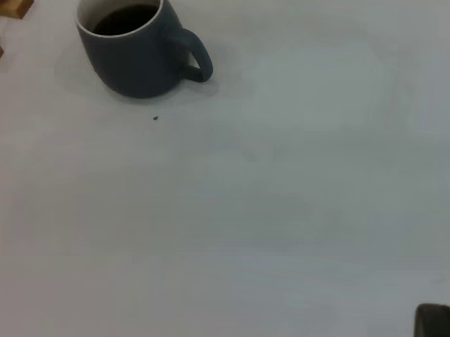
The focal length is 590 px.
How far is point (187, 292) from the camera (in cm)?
44.2
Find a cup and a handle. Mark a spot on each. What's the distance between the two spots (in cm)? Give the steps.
Cup: at (138, 43), depth ~ 46.4 cm
Handle: at (183, 36), depth ~ 48.3 cm
Offset across the image ~ 3.3 cm
Depth offset = 48.3 - 46.4 = 1.9 cm
Distance = sqrt(offset across the image**2 + depth offset**2) = sqrt(3.3**2 + 1.9**2) = 3.8 cm
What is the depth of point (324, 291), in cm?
43.8
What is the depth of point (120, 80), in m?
0.498
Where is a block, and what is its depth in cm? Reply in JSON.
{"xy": [14, 7], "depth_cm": 57.1}
